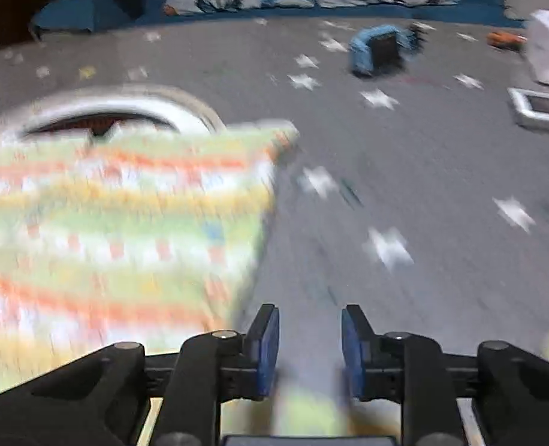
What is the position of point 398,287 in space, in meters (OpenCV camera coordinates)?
(0.062, 0.033, 0.218)

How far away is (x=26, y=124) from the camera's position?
1.280 ft

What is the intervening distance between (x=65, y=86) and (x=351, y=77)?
1.017ft

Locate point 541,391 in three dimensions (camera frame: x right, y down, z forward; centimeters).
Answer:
(4.9, 3.2, 6.8)

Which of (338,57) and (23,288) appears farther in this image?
(338,57)

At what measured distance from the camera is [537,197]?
25.6 cm

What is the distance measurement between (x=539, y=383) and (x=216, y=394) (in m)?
0.060

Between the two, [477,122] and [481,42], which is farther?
[481,42]

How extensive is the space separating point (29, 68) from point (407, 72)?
0.472 m

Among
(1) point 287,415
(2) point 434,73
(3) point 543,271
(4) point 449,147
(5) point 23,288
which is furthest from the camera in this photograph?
(2) point 434,73

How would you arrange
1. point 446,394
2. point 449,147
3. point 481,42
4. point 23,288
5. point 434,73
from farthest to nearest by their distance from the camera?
point 481,42
point 434,73
point 449,147
point 23,288
point 446,394

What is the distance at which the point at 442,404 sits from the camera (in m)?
0.067

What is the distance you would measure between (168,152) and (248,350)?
0.245 meters

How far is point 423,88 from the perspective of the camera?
0.369 m

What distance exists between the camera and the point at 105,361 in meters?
0.085

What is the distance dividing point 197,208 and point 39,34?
1460 millimetres

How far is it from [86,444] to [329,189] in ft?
0.779

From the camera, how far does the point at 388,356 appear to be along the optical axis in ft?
0.315

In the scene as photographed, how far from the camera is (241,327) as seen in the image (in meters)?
0.208

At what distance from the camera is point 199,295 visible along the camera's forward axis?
21.5 centimetres

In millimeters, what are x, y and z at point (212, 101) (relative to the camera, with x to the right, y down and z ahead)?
(-55, -105, 375)

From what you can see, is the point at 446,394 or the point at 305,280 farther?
the point at 305,280

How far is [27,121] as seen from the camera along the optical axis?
394 mm
